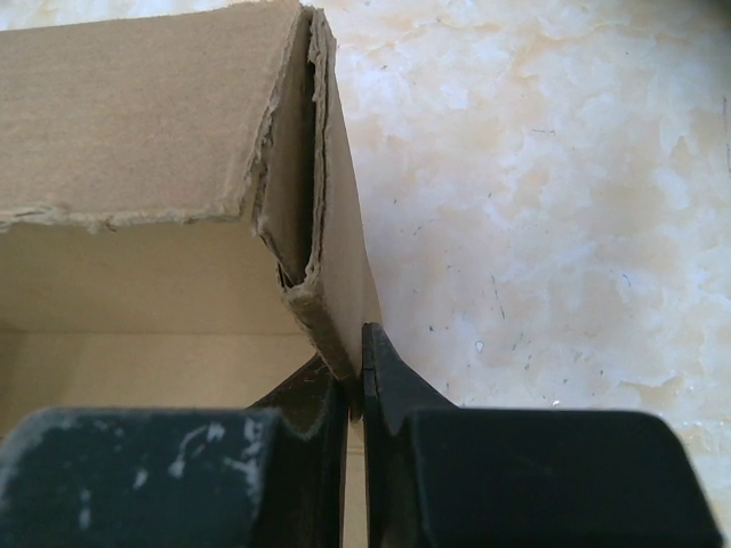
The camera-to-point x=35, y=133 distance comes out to 0.07 metres.
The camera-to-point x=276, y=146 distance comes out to 0.06 metres.
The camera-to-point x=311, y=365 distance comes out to 0.10 metres.
